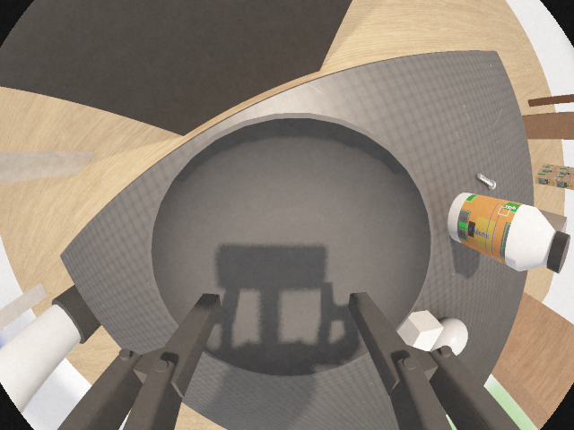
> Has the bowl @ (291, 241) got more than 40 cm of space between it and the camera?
no
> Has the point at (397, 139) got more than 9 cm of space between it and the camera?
yes
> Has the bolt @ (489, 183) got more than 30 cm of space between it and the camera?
no
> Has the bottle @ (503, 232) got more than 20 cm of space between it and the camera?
no
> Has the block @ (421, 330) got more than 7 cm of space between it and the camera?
yes
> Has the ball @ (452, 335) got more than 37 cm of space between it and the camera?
no
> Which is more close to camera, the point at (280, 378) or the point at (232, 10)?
point at (280, 378)
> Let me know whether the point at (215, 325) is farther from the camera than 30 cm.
no
